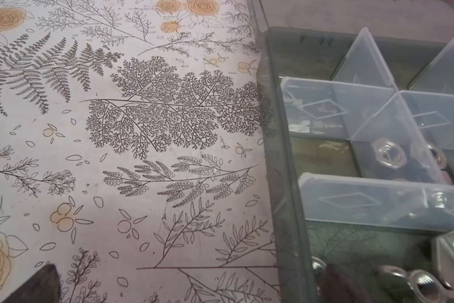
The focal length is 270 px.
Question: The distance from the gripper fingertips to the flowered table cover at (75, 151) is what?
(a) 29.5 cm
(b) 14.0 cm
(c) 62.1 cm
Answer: b

